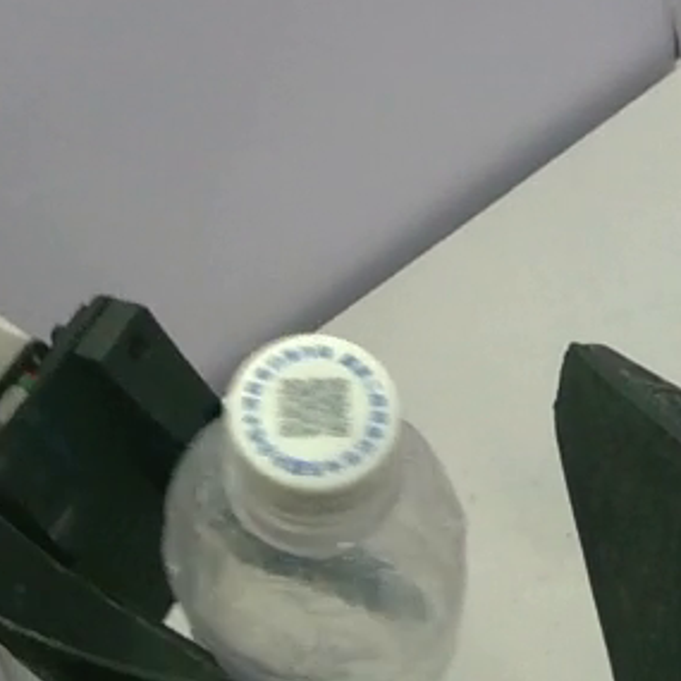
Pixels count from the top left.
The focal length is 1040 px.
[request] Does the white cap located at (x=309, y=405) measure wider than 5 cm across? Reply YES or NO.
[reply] NO
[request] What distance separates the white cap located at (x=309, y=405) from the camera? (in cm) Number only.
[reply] 17.3
